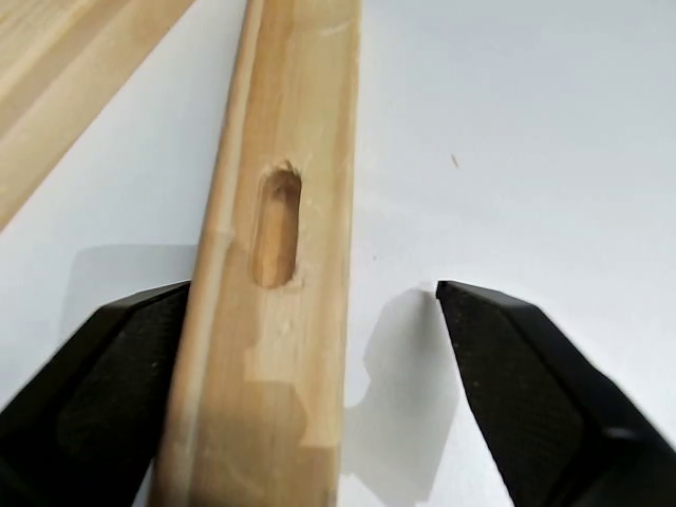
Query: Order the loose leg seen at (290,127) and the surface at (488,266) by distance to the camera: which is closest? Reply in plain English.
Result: The loose leg seen at (290,127) is nearer.
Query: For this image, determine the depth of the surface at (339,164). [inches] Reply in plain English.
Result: It's about 3.5 in away.
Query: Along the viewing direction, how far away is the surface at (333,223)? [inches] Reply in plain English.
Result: About 3.3 in from the camera.
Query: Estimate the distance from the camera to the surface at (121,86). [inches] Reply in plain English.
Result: The depth is 5.4 in.
